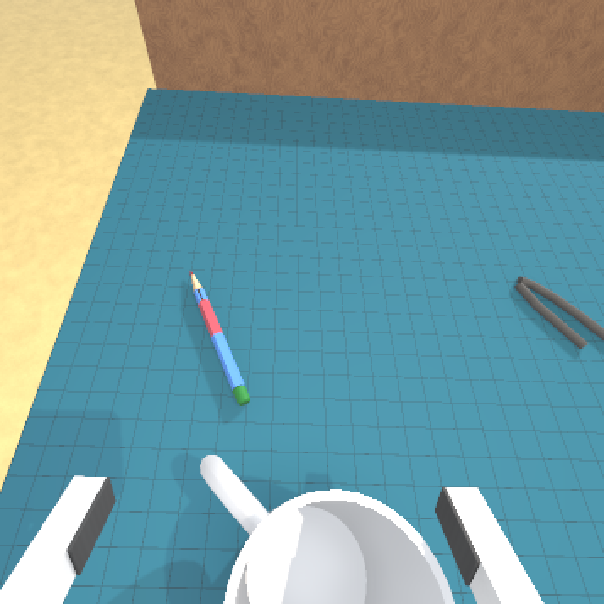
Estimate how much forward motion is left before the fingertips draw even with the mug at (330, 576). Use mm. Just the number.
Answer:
28
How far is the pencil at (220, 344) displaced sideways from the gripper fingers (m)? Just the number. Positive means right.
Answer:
-0.041
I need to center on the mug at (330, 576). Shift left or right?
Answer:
right
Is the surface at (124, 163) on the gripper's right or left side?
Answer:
left
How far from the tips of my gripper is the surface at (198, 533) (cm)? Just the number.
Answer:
10.9
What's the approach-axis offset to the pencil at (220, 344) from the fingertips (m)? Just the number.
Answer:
0.131
